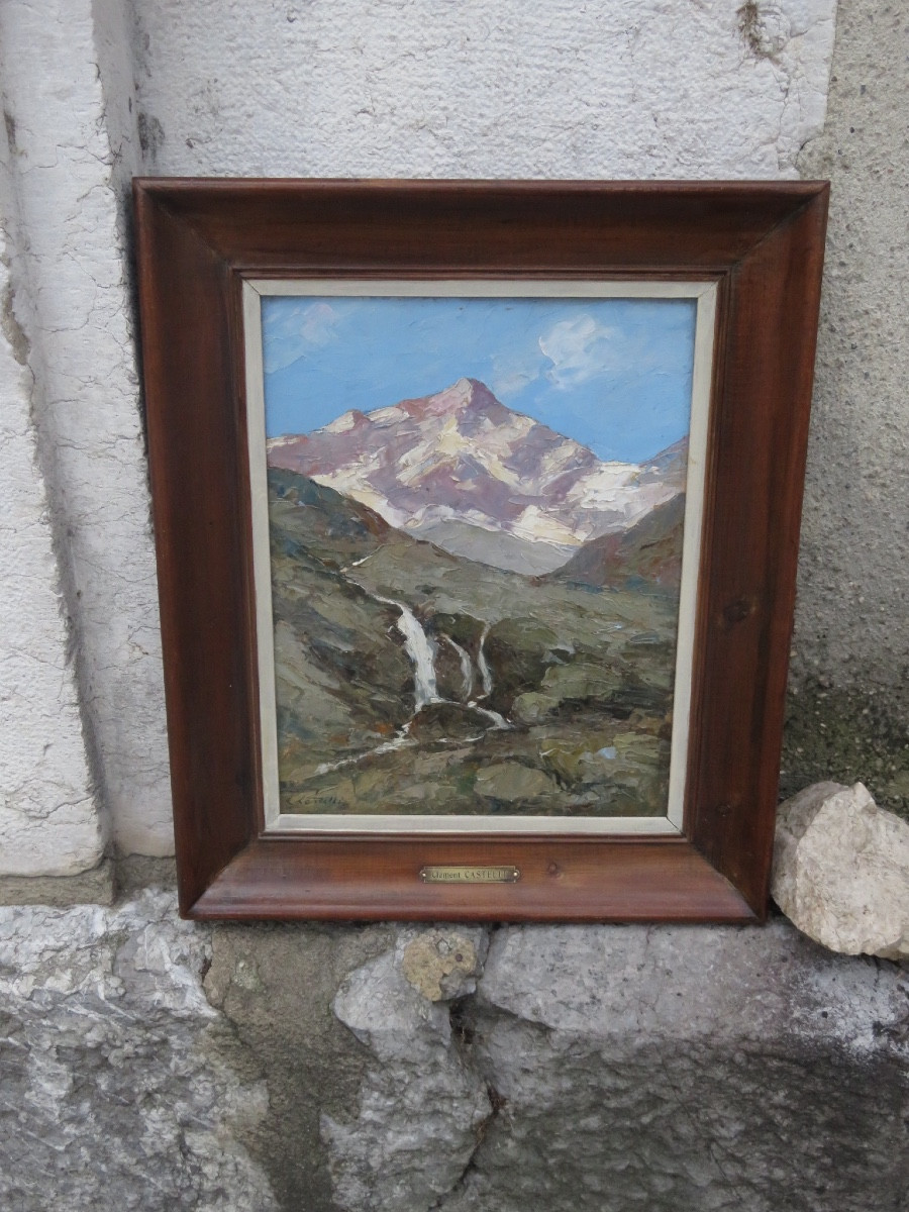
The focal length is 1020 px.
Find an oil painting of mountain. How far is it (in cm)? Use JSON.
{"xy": [477, 550], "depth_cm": 74.6}
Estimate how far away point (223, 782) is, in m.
0.776
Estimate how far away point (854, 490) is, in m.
0.786
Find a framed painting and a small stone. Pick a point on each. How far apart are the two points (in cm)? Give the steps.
Framed painting: at (475, 537), depth ≈ 74.3 cm
Small stone: at (441, 965), depth ≈ 77.2 cm
Offset in the image plane ≈ 32.1 cm
Depth offset = 77.2 − 74.3 = 2.9 cm
Total distance = √(offset in the image plane² + depth offset²) = √(32.1² + 2.9²) = 32.2 cm
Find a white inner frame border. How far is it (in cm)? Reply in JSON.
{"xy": [689, 549], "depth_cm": 74.6}
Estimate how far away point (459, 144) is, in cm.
71.6
